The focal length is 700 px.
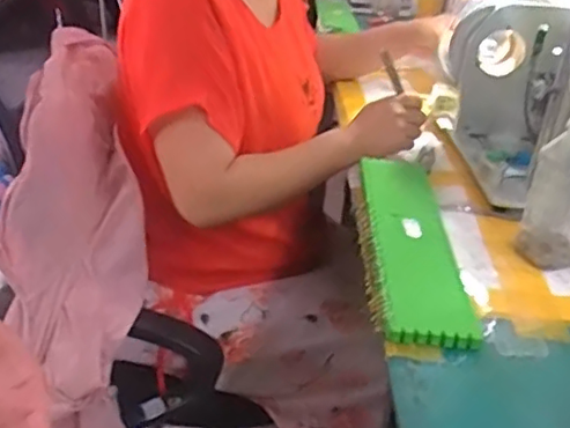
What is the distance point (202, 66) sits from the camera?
2.763 feet

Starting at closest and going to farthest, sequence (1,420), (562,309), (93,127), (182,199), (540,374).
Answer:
1. (1,420)
2. (540,374)
3. (562,309)
4. (182,199)
5. (93,127)

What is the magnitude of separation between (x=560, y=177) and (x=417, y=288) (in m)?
0.19

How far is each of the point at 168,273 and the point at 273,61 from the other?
322 mm

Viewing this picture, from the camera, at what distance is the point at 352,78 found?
1.22 meters

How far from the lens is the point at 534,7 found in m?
0.89

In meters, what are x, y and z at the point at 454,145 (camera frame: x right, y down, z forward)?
(0.238, -0.096, 0.985)

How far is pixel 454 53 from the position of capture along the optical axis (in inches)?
36.70

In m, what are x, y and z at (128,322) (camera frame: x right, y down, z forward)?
(-0.197, 0.136, 0.880)

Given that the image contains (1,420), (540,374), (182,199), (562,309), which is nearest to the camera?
(1,420)

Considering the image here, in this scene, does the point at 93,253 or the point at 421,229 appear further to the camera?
the point at 93,253

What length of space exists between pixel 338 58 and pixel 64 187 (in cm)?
56.4

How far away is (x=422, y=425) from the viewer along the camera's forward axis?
0.52 metres

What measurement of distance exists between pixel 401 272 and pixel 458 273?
0.202ft

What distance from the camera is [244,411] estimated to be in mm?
990

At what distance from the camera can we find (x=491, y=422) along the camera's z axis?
525mm

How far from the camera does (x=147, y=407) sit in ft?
3.13

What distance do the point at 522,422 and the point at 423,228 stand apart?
0.27m

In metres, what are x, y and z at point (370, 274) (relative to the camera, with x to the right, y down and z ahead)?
(0.082, 0.058, 0.675)

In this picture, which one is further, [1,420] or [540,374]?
[540,374]

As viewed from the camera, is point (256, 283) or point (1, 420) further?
point (256, 283)

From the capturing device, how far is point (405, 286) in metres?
0.65

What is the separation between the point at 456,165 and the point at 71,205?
19.87 inches
